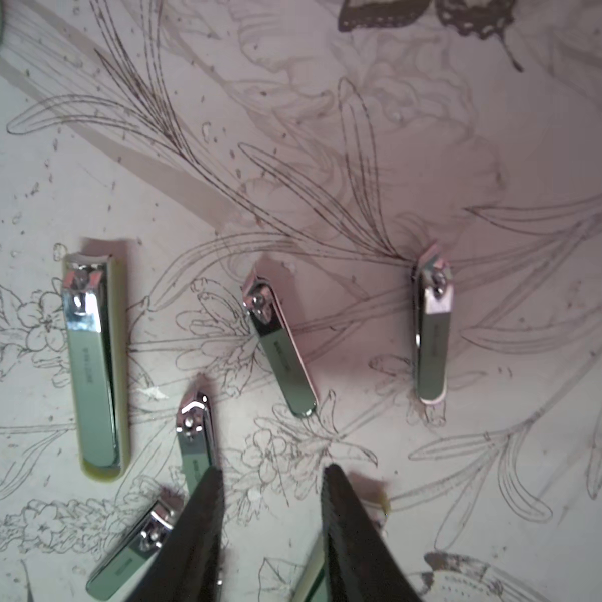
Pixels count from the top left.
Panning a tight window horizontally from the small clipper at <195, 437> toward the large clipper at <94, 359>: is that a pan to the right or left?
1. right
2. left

2.

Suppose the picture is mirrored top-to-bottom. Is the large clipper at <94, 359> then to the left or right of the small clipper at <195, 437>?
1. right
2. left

2.

